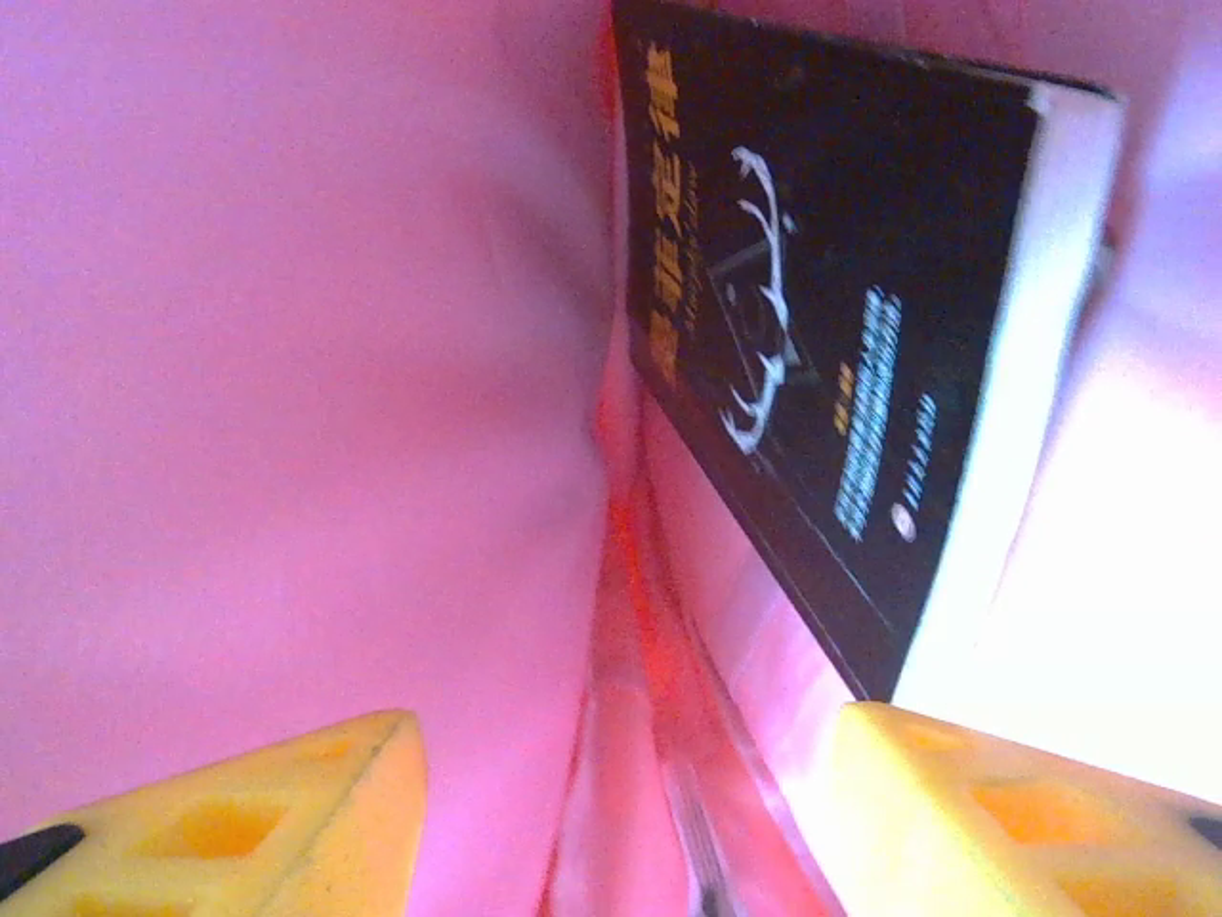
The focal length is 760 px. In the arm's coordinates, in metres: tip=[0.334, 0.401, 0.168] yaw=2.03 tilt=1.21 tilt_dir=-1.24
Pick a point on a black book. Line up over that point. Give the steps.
Black book: at (863, 224)
Spot straight below the gripper: (1209, 583)
Offset right in the image ~ -0.054 m
Offset up in the image ~ 0.058 m
Image right, in the arm's axes = (cos(yaw), sin(yaw)) = (cos(2.03), sin(2.03)) = (-0.443, 0.896)
Image up, in the arm's axes = (-sin(yaw), cos(yaw)) = (-0.896, -0.443)
Move = offset right * image right + offset up * image up = -0.054 * (-0.443, 0.896) + 0.058 * (-0.896, -0.443) = (-0.028, -0.074) m
New position = tip + move = (0.334, 0.401) + (-0.028, -0.074) = (0.306, 0.327) m
Distance to move = sqrt((-0.028)**2 + (-0.074)**2) = 0.079 m
Already lined up (within 0.02 m)? 0.079 >= 0.02, so no
